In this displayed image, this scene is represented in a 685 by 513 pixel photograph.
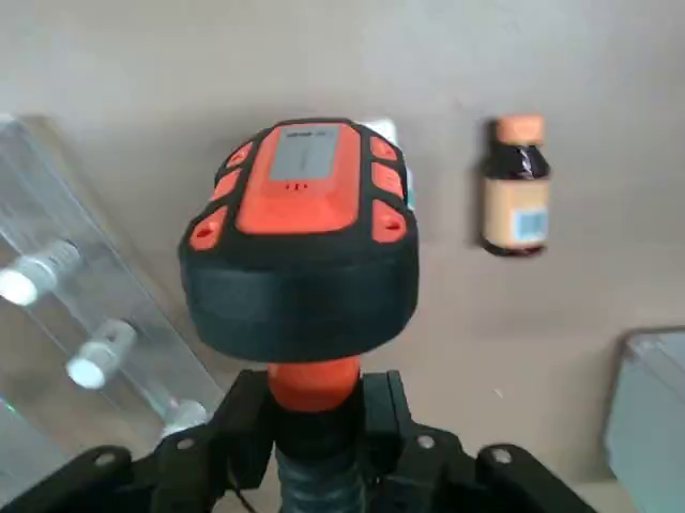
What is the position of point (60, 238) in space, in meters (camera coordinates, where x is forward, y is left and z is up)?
(0.334, 0.232, 0.018)

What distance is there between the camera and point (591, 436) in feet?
1.38

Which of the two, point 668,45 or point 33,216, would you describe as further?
point 33,216

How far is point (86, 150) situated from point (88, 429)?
0.921 ft

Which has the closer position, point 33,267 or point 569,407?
point 33,267

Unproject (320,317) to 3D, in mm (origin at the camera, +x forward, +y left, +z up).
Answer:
(85, 5, -12)

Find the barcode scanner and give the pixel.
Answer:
(300,239)

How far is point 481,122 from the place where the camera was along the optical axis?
0.982 feet

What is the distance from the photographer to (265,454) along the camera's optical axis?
0.388ft

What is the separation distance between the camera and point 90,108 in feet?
0.97

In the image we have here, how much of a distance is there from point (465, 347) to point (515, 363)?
0.05 metres

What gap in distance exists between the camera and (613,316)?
1.198ft

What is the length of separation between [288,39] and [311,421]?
25.5 cm

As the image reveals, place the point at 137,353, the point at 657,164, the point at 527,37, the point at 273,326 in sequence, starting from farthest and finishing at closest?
1. the point at 137,353
2. the point at 657,164
3. the point at 527,37
4. the point at 273,326

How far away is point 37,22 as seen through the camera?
0.27 metres

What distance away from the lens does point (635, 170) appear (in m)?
0.31

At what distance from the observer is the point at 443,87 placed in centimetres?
29.0

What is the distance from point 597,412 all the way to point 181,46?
1.593 ft
